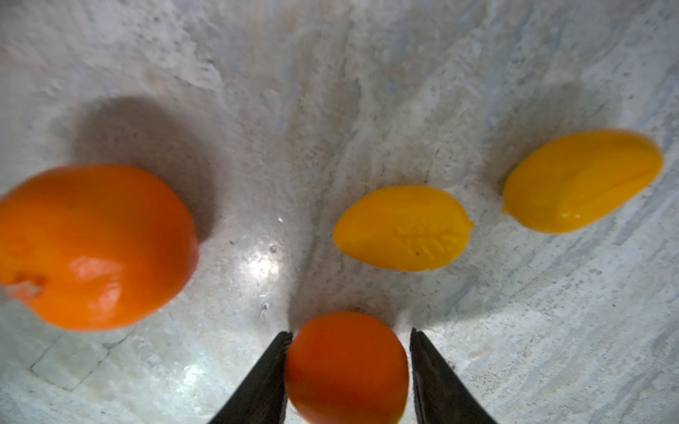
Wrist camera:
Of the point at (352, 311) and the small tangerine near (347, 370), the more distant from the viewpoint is the point at (352, 311).
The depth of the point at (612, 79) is 7.1 cm.
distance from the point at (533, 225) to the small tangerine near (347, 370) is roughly 6.8 cm
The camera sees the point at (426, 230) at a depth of 6.2 cm.
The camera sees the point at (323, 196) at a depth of 8.0 cm.
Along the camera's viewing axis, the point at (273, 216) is 8.2 cm out.
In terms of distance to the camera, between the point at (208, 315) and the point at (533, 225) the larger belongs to the point at (208, 315).
